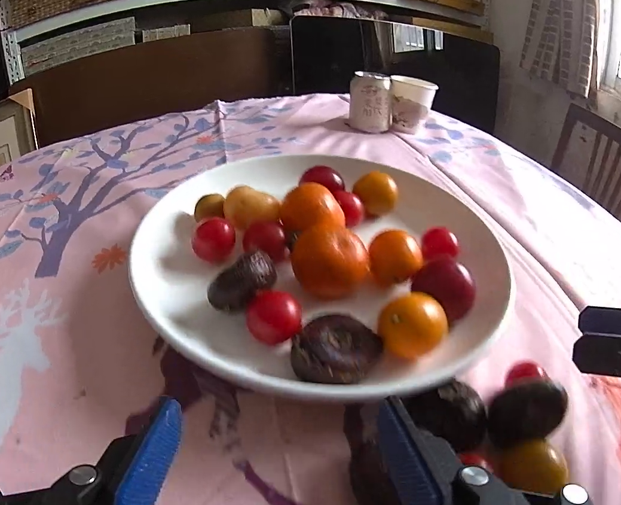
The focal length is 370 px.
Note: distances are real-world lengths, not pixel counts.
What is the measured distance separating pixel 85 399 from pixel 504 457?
220mm

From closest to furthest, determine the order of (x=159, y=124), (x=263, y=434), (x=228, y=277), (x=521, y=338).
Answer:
(x=263, y=434) < (x=228, y=277) < (x=521, y=338) < (x=159, y=124)

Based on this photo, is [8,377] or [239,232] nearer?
[8,377]

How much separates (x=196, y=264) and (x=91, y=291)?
8.4cm

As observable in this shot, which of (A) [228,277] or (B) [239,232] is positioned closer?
(A) [228,277]

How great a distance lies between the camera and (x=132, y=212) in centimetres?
32.3

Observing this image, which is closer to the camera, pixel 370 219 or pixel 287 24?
pixel 370 219

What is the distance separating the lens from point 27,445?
5.27 inches

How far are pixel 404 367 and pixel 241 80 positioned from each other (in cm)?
119.1

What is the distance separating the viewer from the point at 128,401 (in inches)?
6.63

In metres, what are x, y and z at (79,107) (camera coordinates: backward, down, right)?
(-0.963, -0.506, -0.723)

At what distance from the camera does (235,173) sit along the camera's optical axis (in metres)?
0.319

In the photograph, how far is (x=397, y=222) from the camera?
0.312m

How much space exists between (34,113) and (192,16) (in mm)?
631

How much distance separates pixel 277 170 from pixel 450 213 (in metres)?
0.159

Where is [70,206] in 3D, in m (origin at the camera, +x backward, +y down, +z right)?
(-0.345, -0.061, -0.262)

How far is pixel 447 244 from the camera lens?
0.827ft

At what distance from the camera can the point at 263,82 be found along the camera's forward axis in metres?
1.170

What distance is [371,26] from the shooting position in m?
1.130

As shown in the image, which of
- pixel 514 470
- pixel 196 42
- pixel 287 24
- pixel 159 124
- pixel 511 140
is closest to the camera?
pixel 514 470

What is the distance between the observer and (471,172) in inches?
17.26

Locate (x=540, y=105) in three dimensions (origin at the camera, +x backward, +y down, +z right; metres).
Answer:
(-1.295, -0.684, 1.006)

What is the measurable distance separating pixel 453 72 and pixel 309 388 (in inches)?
61.27
